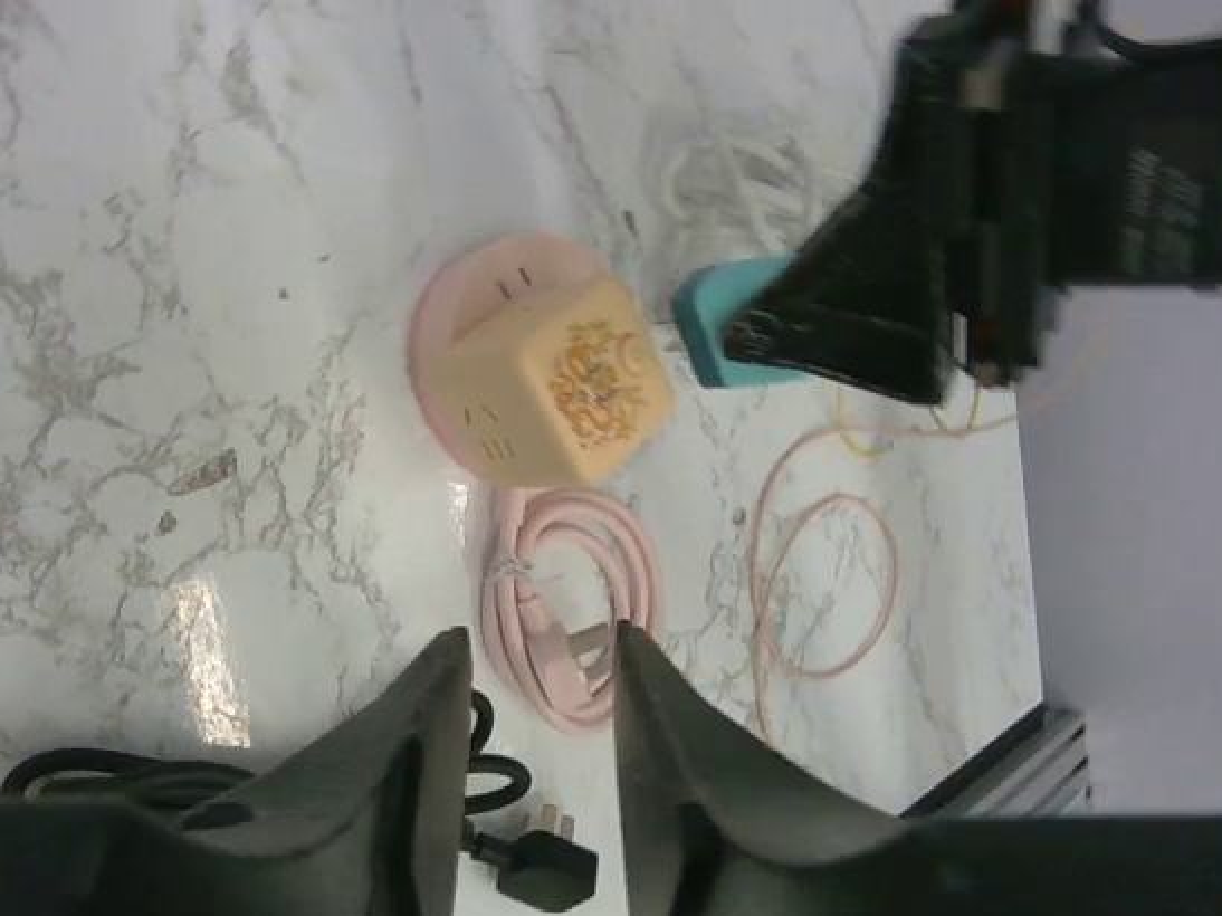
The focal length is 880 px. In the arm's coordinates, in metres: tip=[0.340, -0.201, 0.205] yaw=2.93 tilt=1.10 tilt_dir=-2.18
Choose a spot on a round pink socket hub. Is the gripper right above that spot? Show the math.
Round pink socket hub: at (499, 273)
Going straight down, the gripper lands at: (205, 631)
Offset right in the picture ≈ 0.096 m
Offset up in the picture ≈ 0.137 m
Picture right, in the arm's axes = (cos(yaw), sin(yaw)) = (cos(2.93), sin(2.93)) = (-0.978, 0.210)
Picture up, in the arm's axes = (-sin(yaw), cos(yaw)) = (-0.210, -0.978)
Move = offset right · picture right + offset up · picture up = 0.096 · (-0.978, 0.210) + 0.137 · (-0.210, -0.978) = (-0.123, -0.114) m
Goal = tip + move = (0.340, -0.201) + (-0.123, -0.114) = (0.217, -0.315) m
Length of the move = √((-0.123)² + (-0.114)²) = 0.168 m
Lined up (within 0.02 m)? 0.168 ≥ 0.02, so no
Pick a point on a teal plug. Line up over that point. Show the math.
Teal plug: at (718, 291)
Going straight down, the gripper lands at: (205, 631)
Offset right in the picture ≈ 0.136 m
Offset up in the picture ≈ 0.117 m
Picture right, in the arm's axes = (cos(yaw), sin(yaw)) = (cos(2.93), sin(2.93)) = (-0.978, 0.210)
Picture up, in the arm's axes = (-sin(yaw), cos(yaw)) = (-0.210, -0.978)
Move = offset right · picture right + offset up · picture up = 0.136 · (-0.978, 0.210) + 0.117 · (-0.210, -0.978) = (-0.158, -0.086) m
Goal = tip + move = (0.340, -0.201) + (-0.158, -0.086) = (0.182, -0.287) m
Length of the move = √((-0.158)² + (-0.086)²) = 0.180 m
Already lined up (within 0.02 m)? 0.180 ≥ 0.02, so no
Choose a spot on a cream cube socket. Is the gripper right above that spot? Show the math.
Cream cube socket: at (552, 389)
Going straight down, the gripper lands at: (205, 631)
Offset right in the picture ≈ 0.080 m
Offset up in the picture ≈ 0.077 m
Picture right, in the arm's axes = (cos(yaw), sin(yaw)) = (cos(2.93), sin(2.93)) = (-0.978, 0.210)
Picture up, in the arm's axes = (-sin(yaw), cos(yaw)) = (-0.210, -0.978)
Move = offset right · picture right + offset up · picture up = 0.080 · (-0.978, 0.210) + 0.077 · (-0.210, -0.978) = (-0.094, -0.059) m
Goal = tip + move = (0.340, -0.201) + (-0.094, -0.059) = (0.246, -0.260) m
Length of the move = √((-0.094)² + (-0.059)²) = 0.111 m
Lined up (within 0.02 m)? 0.111 ≥ 0.02, so no
